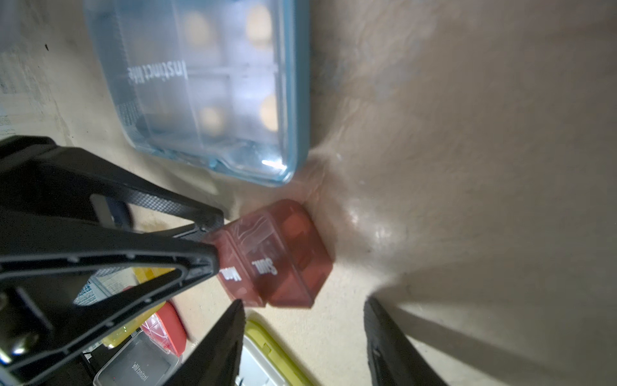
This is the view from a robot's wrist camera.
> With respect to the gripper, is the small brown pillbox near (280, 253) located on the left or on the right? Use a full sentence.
Relative to the end effector, the small brown pillbox near (280, 253) falls on the left.
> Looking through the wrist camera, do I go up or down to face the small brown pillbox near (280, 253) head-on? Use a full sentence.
Per the wrist feed, pointing the jaws at the small brown pillbox near (280, 253) needs a move up.
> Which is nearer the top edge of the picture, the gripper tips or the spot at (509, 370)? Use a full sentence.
The gripper tips are nearer the top of the picture than the spot at (509, 370).
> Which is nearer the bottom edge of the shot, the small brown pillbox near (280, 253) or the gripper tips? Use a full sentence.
The gripper tips are nearer the bottom of the shot than the small brown pillbox near (280, 253).
